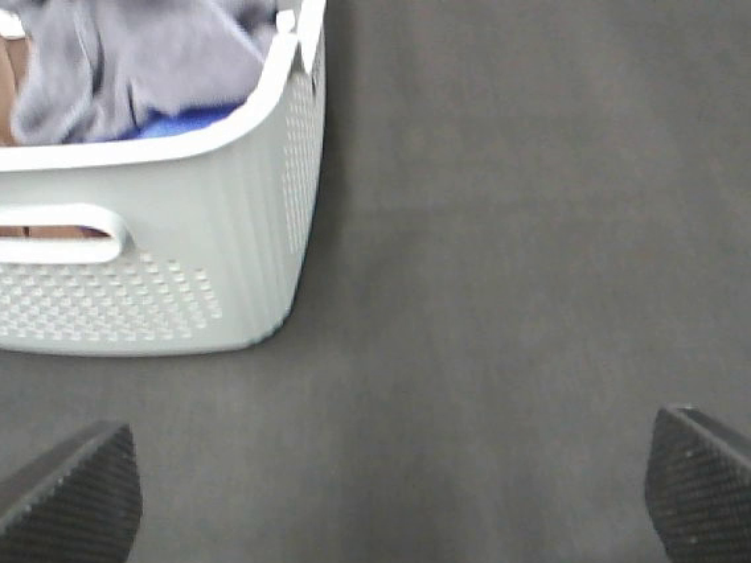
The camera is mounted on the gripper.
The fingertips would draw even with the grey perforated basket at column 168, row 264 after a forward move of 19.4cm.
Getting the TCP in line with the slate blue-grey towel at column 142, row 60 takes 14.8cm left and 6.0cm up.
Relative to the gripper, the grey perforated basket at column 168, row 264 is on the left.
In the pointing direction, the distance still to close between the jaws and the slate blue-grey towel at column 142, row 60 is 33.2cm.
